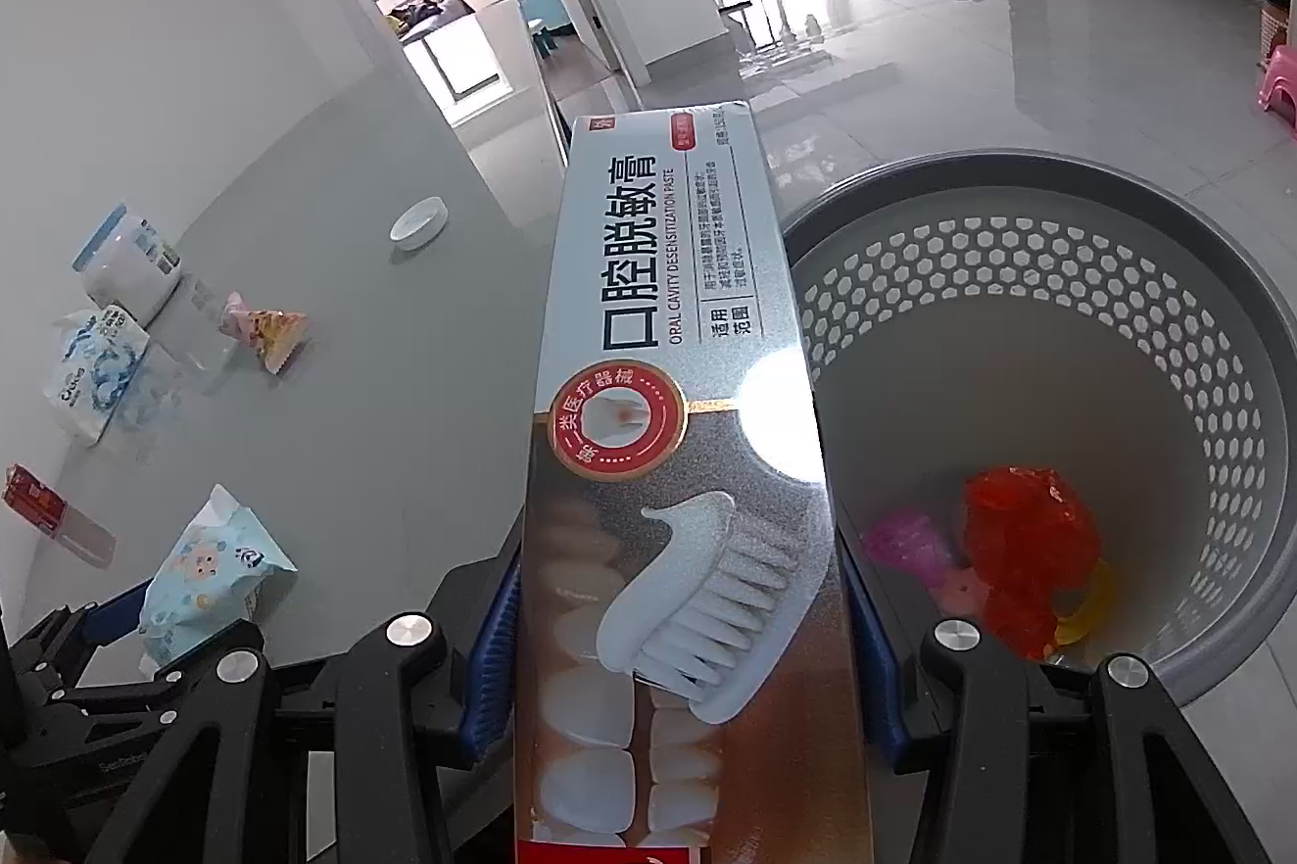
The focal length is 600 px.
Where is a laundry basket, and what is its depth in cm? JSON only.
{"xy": [1024, 309], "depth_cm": 30.6}
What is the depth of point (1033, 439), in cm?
33.5
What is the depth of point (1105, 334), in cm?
27.4
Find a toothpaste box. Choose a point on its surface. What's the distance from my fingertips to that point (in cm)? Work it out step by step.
Where the fingertips would meet: pixel (686, 545), depth ≈ 12.9 cm
Toothpaste box: pixel (692, 808), depth ≈ 7.0 cm
Forward = object depth - fingertip depth = 7.0 - 12.9 = -5.9 cm
Right of the fingertips ≈ 0.0 cm
Down from the fingertips ≈ 2.5 cm
Straight-line distance = sqrt(forward^2 + right^2 + down^2) = sqrt((-5.9)^2 + 0.0^2 + 2.5^2) = 6.4 cm
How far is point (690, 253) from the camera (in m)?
0.128
